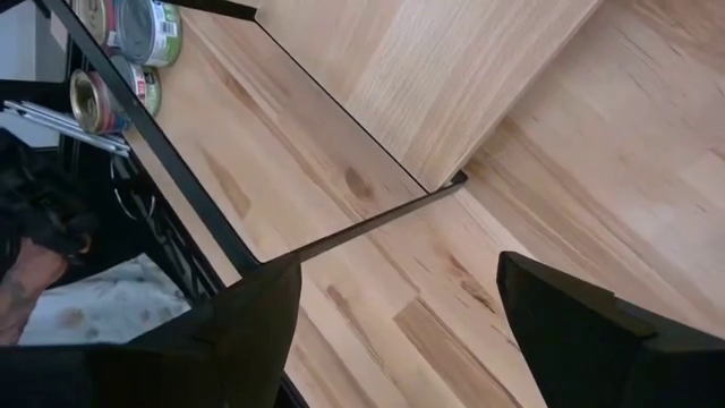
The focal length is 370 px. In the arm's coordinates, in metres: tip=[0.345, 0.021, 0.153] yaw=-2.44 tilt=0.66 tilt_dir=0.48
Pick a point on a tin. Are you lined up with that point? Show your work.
Tin: at (147, 17)
Going straight down, the gripper lands at: (537, 190)
Error right in the picture ~ -0.397 m
Error up in the picture ~ 0.150 m
Picture right, in the arm's axes = (cos(yaw), sin(yaw)) = (cos(-2.44), sin(-2.44)) = (-0.764, -0.645)
Picture up, in the arm's axes = (-sin(yaw), cos(yaw)) = (0.645, -0.764)
Move = error right * picture right + error up * picture up = -0.397 * (-0.764, -0.645) + 0.150 * (0.645, -0.764) = (0.400, 0.141) m
New position = tip + move = (0.345, 0.021) + (0.400, 0.141) = (0.745, 0.162) m
Length of the move = sqrt(0.400**2 + 0.141**2) = 0.424 m
Lined up (within 0.02 m)? 0.424 >= 0.02, so no
